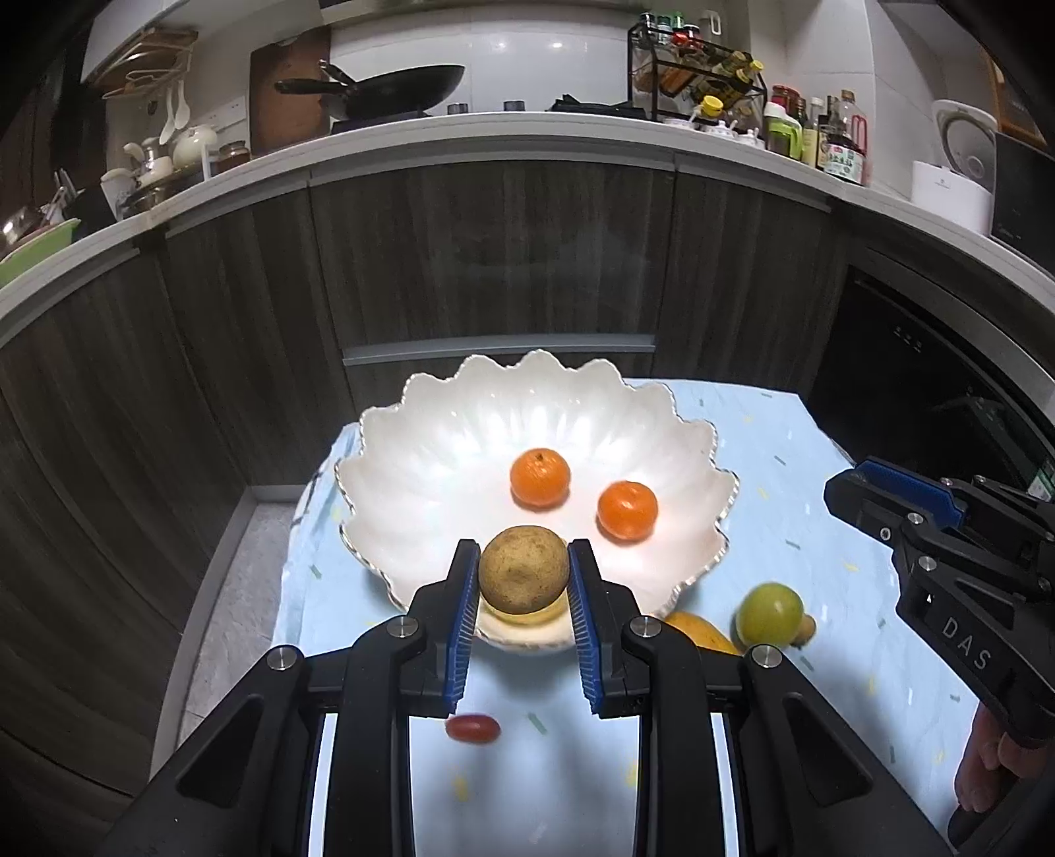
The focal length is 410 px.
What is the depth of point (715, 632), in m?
0.21
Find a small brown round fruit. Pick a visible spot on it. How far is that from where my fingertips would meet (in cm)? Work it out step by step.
Where the fingertips would meet: pixel (522, 554), depth: about 13.1 cm
Small brown round fruit: pixel (525, 560), depth: about 10.8 cm
Forward = object depth - fingertip depth = 10.8 - 13.1 = -2.3 cm
Right of the fingertips: about 0.1 cm
Down from the fingertips: about -0.4 cm
Total distance = sqrt(forward^2 + right^2 + down^2) = sqrt((-2.3)^2 + 0.1^2 + (-0.4)^2) = 2.3 cm
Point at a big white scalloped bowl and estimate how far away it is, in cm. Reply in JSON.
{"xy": [426, 480], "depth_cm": 33.2}
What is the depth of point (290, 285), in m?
0.58
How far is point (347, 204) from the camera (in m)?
0.51
